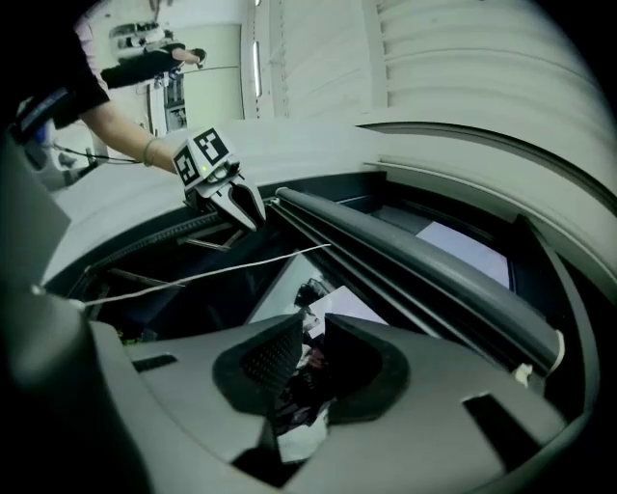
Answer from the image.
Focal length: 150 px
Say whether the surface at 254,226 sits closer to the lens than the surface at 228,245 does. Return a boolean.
True
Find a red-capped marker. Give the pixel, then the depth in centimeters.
This image doesn't seem to have a red-capped marker in it.
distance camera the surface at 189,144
14.2 centimetres.
